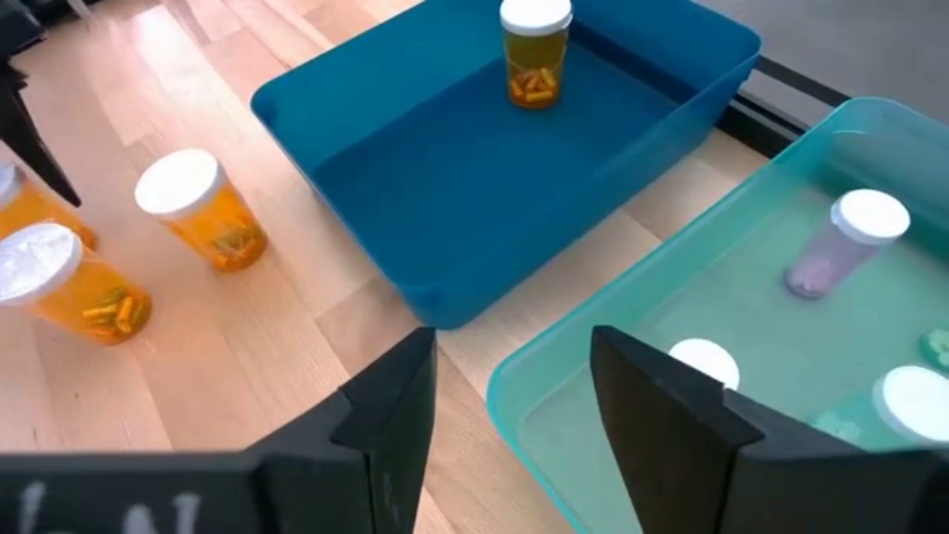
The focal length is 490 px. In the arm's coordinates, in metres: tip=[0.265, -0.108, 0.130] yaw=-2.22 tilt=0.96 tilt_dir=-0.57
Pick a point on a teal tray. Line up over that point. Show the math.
Teal tray: at (811, 347)
Where the gripper would land: (531, 474)
Gap right in the picture ≈ 0.146 m
Gap up in the picture ≈ 0.057 m
Picture right, in the arm's axes = (cos(yaw), sin(yaw)) = (cos(-2.22), sin(-2.22)) = (-0.605, -0.797)
Picture up, in the arm's axes = (-sin(yaw), cos(yaw)) = (0.797, -0.605)
Move = gap right × picture right + gap up × picture up = 0.146 × (-0.605, -0.797) + 0.057 × (0.797, -0.605) = (-0.043, -0.151) m
New position = tip + move = (0.265, -0.108) + (-0.043, -0.151) = (0.222, -0.259) m
Length of the move = √((-0.043)² + (-0.151)²) = 0.157 m
Lined up before moving (within 0.02 m)? 0.157 ≥ 0.02, so no
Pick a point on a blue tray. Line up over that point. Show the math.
Blue tray: at (466, 180)
Where the gripper would land: (531, 474)
Gap right in the picture ≈ -0.031 m
Gap up in the picture ≈ 0.183 m
Picture right, in the arm's axes = (cos(yaw), sin(yaw)) = (cos(-2.22), sin(-2.22)) = (-0.605, -0.797)
Picture up, in the arm's axes = (-sin(yaw), cos(yaw)) = (0.797, -0.605)
Move = gap right × picture right + gap up × picture up = -0.031 × (-0.605, -0.797) + 0.183 × (0.797, -0.605) = (0.165, -0.086) m
New position = tip + move = (0.265, -0.108) + (0.165, -0.086) = (0.430, -0.194) m
Length of the move = √(0.165² + (-0.086)²) = 0.186 m
Lined up before moving (within 0.02 m)? 0.186 ≥ 0.02, so no
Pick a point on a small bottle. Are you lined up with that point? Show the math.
Small bottle: at (868, 223)
Where the gripper would land: (531, 474)
Gap right in the picture ≈ 0.155 m
Gap up in the picture ≈ 0.089 m
Picture right, in the arm's axes = (cos(yaw), sin(yaw)) = (cos(-2.22), sin(-2.22)) = (-0.605, -0.797)
Picture up, in the arm's axes = (-sin(yaw), cos(yaw)) = (0.797, -0.605)
Move = gap right × picture right + gap up × picture up = 0.155 × (-0.605, -0.797) + 0.089 × (0.797, -0.605) = (-0.023, -0.177) m
New position = tip + move = (0.265, -0.108) + (-0.023, -0.177) = (0.242, -0.285) m
Length of the move = √((-0.023)² + (-0.177)²) = 0.178 m
Lined up (within 0.02 m)? 0.178 ≥ 0.02, so no
